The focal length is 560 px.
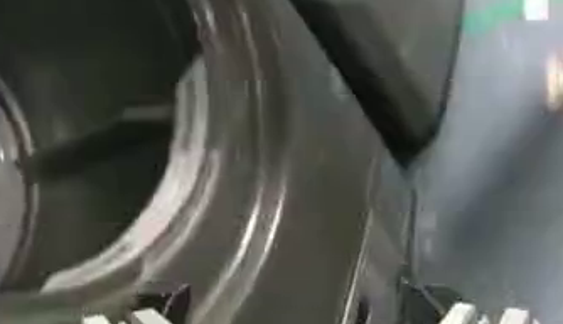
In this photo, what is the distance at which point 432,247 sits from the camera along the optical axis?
765 mm

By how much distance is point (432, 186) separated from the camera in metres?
0.853

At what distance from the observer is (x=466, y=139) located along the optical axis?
88.1 cm

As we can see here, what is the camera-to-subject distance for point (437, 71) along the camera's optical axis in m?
0.972

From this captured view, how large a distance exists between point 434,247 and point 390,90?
10.84 inches

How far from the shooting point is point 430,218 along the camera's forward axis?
0.799 meters

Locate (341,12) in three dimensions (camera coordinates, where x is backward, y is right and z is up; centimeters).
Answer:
(-85.0, 9.1, 22.6)

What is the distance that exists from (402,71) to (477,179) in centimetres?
22.0

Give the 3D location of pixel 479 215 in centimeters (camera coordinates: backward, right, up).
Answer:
(-75.8, 26.9, -7.2)

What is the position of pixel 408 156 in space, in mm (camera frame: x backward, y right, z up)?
(-929, 211, 9)

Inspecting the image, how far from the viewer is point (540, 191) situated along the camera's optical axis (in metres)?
0.721

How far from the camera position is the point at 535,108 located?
2.731 feet

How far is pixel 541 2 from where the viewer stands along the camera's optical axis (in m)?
1.005

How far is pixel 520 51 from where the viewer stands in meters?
0.947
